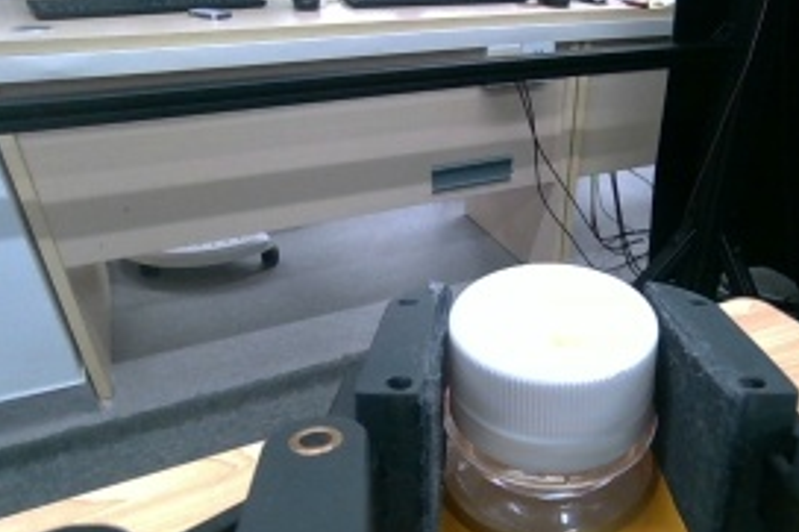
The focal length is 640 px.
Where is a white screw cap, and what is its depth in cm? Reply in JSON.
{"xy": [553, 345], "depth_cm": 8.2}
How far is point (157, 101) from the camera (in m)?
0.883
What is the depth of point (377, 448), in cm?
7.2
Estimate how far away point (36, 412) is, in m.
1.322
